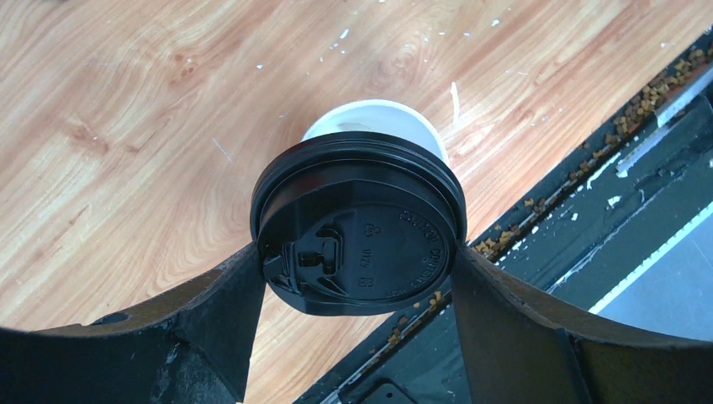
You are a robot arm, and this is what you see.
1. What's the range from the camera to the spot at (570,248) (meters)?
The spot at (570,248) sits about 0.362 meters away.
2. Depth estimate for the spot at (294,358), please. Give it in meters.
I'd estimate 0.342 meters.
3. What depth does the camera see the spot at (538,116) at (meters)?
It's about 0.323 meters away.
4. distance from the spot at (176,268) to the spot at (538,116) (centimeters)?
Just about 34.2 centimeters.
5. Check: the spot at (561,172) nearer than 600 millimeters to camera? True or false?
True.
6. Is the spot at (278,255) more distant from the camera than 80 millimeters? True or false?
True.
